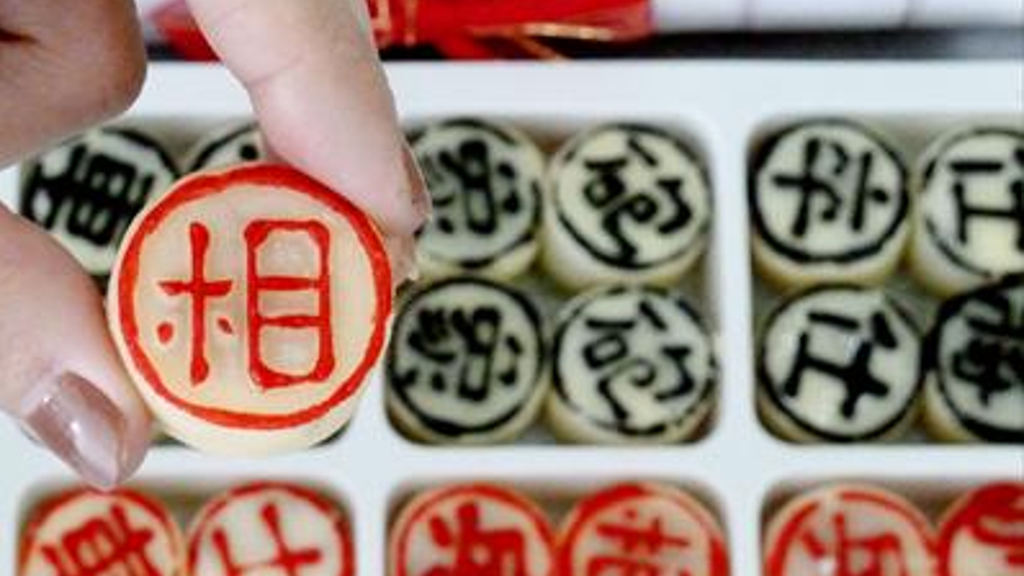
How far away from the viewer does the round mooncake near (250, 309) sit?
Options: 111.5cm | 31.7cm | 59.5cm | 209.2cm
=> 31.7cm
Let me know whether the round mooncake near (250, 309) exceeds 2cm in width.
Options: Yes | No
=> Yes
